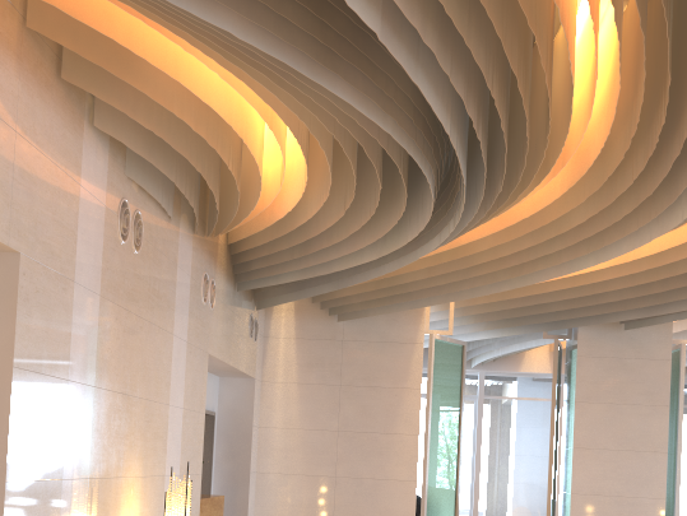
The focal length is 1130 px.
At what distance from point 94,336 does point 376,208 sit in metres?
3.66

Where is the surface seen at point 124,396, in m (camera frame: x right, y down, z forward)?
(-1.70, 1.07, 8.66)

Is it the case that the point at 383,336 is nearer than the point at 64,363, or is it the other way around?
the point at 64,363

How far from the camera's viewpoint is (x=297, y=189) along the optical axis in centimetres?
1080

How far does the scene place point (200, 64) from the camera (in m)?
7.84

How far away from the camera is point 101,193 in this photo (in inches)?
315

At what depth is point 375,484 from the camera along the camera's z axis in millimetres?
15691

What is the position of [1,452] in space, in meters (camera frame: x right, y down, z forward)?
(-1.92, 1.09, 6.20)

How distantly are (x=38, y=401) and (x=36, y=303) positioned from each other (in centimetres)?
60

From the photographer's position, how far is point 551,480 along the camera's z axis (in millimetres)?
15547

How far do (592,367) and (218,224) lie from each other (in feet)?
20.1

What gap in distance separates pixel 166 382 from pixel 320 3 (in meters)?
5.00

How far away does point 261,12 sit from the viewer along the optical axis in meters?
5.64

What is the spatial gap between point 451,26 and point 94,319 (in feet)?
10.7

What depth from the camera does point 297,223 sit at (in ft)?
37.5

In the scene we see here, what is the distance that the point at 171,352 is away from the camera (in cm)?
1027

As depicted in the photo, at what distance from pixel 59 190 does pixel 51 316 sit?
79 centimetres

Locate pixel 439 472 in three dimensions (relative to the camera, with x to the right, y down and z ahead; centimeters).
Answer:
(138, 306, 1604)

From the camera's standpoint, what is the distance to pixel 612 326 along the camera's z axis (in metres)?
15.6

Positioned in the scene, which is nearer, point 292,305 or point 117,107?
point 117,107

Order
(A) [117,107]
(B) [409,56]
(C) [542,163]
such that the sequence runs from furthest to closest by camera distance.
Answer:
(C) [542,163], (A) [117,107], (B) [409,56]

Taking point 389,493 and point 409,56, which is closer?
point 409,56

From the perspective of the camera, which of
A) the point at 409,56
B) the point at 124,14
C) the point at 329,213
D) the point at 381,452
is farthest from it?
the point at 381,452
